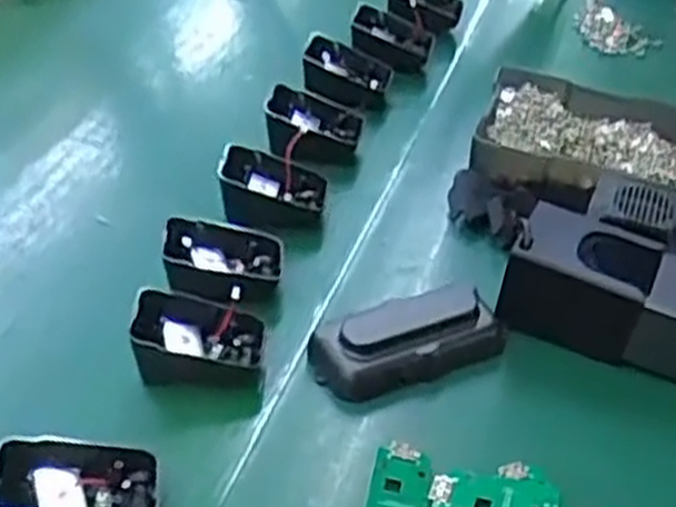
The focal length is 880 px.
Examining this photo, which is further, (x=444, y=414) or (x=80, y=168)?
(x=80, y=168)

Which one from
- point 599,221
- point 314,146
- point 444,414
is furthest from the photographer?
point 314,146

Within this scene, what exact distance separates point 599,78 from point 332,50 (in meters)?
0.276

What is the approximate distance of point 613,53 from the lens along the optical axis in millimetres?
851

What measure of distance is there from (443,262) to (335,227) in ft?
0.284

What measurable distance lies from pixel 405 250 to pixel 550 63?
36.7cm

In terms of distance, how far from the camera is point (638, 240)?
0.511 meters

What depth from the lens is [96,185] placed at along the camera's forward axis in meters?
0.653

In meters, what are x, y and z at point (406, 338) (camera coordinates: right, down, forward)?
(0.038, 0.047, 0.482)

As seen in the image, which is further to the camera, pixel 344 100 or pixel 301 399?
pixel 344 100

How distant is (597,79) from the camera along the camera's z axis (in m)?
0.852

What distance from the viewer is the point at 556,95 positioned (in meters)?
0.681

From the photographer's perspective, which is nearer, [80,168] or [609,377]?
[609,377]

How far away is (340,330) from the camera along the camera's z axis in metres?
0.487

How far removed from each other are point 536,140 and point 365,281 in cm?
20.6

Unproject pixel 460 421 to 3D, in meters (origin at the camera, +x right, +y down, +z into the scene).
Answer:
(0.066, 0.090, 0.463)

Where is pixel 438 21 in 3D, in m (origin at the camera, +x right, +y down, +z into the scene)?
(0.092, -0.200, 0.809)

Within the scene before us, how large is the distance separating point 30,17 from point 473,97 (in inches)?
16.85

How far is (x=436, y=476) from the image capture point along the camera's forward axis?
432 millimetres

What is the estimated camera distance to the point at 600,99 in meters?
0.671

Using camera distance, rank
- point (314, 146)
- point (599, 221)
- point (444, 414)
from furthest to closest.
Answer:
point (314, 146), point (599, 221), point (444, 414)

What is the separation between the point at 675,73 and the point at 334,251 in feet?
1.406

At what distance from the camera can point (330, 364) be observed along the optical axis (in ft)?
1.597
